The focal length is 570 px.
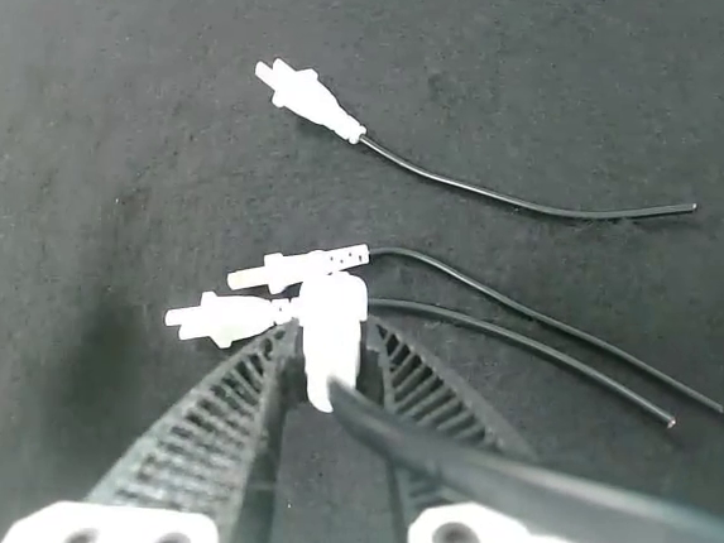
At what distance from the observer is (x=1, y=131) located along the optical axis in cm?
28.1

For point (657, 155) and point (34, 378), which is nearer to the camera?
point (657, 155)

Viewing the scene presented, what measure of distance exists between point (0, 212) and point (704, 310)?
11.56 inches

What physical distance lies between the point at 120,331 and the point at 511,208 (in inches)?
6.42

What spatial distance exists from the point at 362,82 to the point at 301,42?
3.8 centimetres

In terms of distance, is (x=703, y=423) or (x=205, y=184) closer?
(x=703, y=423)

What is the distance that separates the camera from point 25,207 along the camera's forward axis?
0.263m

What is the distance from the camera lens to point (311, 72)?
245mm

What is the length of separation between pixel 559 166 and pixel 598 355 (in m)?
0.072

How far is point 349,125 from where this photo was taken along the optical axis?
0.235 meters

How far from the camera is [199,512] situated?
0.080m

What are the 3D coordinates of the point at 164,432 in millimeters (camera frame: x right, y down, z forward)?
(-32, 26, 93)

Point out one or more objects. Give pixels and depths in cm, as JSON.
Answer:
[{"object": "small white plug", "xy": [335, 310], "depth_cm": 12.4}]

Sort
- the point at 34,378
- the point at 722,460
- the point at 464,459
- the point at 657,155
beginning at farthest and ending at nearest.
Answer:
the point at 34,378 → the point at 657,155 → the point at 722,460 → the point at 464,459

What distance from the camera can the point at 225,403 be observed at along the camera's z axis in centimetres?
10.1

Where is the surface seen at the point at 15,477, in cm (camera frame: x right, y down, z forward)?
(-13.5, 8.1, 22.5)

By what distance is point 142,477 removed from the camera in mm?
85

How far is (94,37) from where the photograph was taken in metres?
0.286
